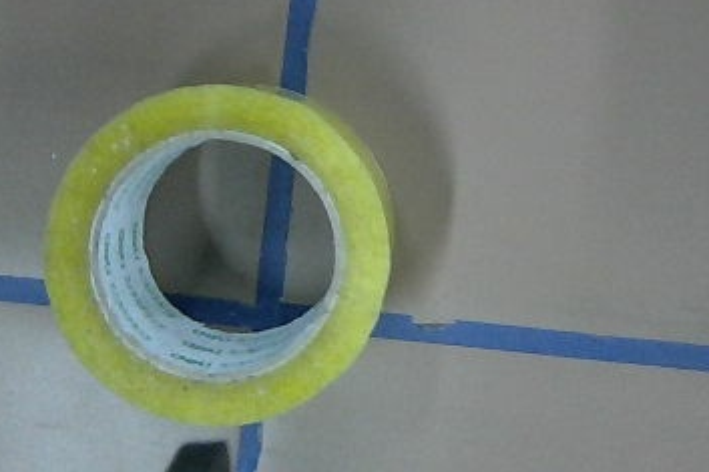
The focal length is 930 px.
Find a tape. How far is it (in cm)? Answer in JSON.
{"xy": [191, 372], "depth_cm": 30.4}
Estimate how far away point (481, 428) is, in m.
0.352
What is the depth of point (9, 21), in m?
0.342
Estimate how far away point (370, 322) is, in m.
0.302
